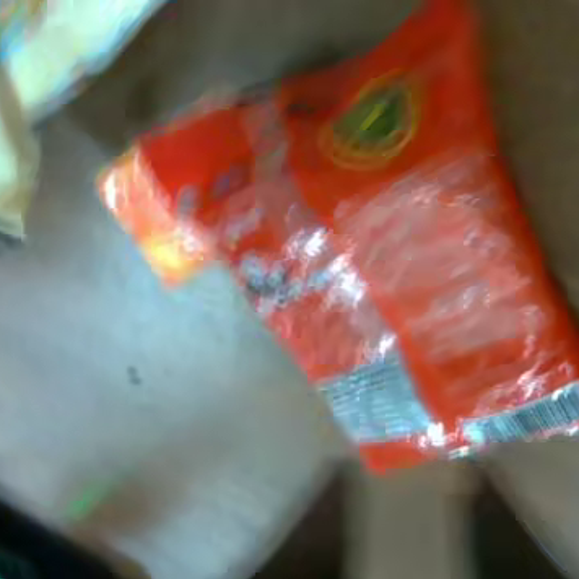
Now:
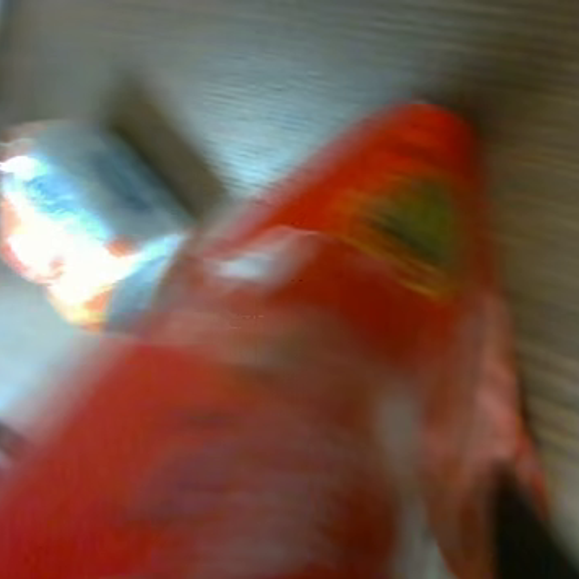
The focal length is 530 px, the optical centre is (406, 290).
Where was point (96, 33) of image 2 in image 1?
[265, 30]
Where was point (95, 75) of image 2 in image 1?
[248, 65]
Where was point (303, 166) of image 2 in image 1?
hidden
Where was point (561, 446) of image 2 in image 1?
out of view
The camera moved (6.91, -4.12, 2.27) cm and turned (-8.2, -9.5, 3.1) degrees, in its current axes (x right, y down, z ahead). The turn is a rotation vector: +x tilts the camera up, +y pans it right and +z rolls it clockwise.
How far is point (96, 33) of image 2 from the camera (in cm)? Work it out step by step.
Same point in image 1: (265, 30)
Lens distortion: small
Corrected for the turn = (265, 30) rotated by (8.2, 9.5, -3.1) degrees = (332, -55)
Disparity in x = 332 - 96 = 236 px
Pixels from centre = 332 - 406 = -74 px
Depth = (focal length · move right - pixels from centre · move ahead) / disparity = (530 · 6.91 - (-74) · 2.27) / 236 = (3662.3 - (-167.98)) / 236 = 3830.28 / 236 = 16.2 cm
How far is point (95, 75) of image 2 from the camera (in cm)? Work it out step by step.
Same point in image 1: (248, 65)
Lens distortion: small
Corrected for the turn = (248, 65) rotated by (8.2, 9.5, -3.1) degrees = (318, -13)
Disparity in x = 318 - 95 = 223 px
Pixels from centre = 318 - 406 = -88 px
Depth = (focal length · move right - pixels from centre · move ahead) / disparity = (530 · 6.91 - (-88) · 2.27) / 223 = (3662.3 - (-199.76)) / 223 = 3862.06 / 223 = 17.3 cm
